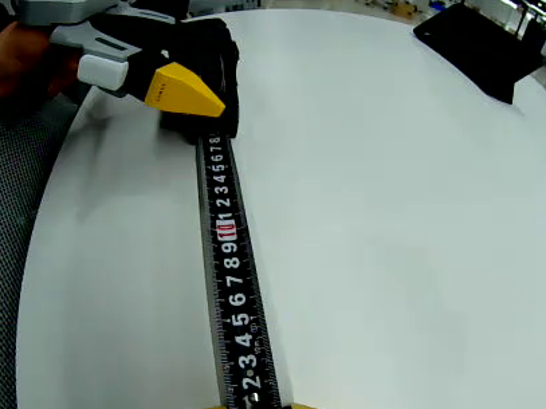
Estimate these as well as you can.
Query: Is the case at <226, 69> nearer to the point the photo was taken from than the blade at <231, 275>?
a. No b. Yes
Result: a.
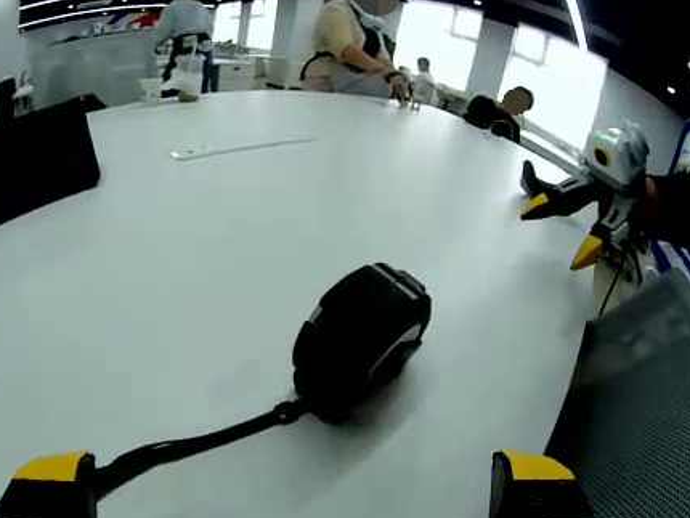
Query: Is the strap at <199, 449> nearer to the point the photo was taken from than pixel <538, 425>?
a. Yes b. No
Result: a.
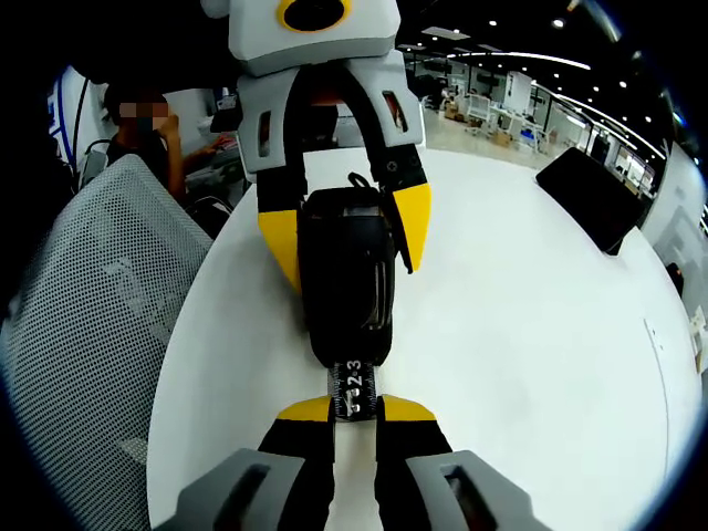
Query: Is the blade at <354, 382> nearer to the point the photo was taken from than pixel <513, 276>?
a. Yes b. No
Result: a.
